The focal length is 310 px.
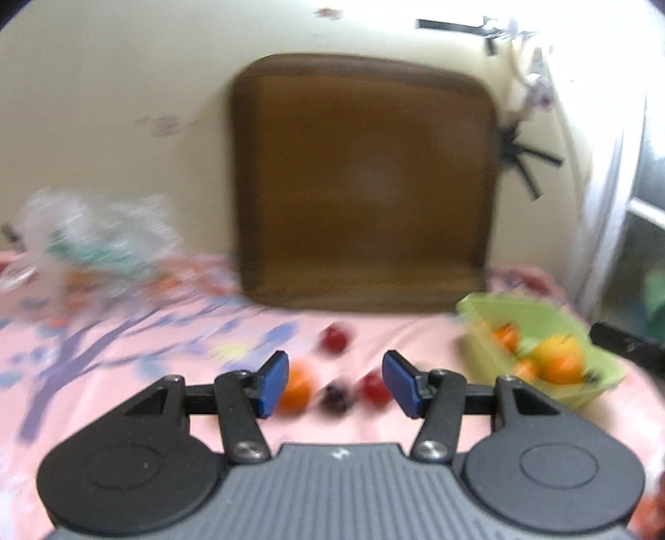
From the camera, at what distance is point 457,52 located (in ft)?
1.101

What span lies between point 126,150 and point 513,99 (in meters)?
0.574

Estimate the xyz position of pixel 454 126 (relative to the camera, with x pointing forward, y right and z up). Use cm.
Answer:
(37.3, 16.1, 22.5)

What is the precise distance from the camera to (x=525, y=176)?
44.2cm

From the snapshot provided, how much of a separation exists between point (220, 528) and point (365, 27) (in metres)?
0.477

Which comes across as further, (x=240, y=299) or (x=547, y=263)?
(x=547, y=263)

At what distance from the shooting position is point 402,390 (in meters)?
0.114

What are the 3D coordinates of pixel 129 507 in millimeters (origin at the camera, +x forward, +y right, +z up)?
(35, -38, -40)

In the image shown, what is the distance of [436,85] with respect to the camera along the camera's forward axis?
0.344 m

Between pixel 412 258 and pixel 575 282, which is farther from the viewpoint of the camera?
pixel 575 282

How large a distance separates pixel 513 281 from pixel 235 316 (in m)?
0.452

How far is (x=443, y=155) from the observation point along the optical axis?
15.40 inches

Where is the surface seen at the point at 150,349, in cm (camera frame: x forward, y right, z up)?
(26.1, -18.8, -6.4)

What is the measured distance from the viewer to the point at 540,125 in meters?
0.404

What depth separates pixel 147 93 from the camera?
0.297 meters

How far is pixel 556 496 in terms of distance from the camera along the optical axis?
37 millimetres

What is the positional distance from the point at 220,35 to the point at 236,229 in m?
0.279

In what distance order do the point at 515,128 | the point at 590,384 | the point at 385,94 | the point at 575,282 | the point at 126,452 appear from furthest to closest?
the point at 575,282
the point at 515,128
the point at 385,94
the point at 590,384
the point at 126,452

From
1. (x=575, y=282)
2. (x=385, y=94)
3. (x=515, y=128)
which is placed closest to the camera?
(x=385, y=94)

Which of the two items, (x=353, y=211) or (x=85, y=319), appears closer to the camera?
(x=85, y=319)

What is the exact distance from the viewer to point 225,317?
341mm

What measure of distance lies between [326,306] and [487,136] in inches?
13.56

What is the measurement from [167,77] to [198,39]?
67 mm
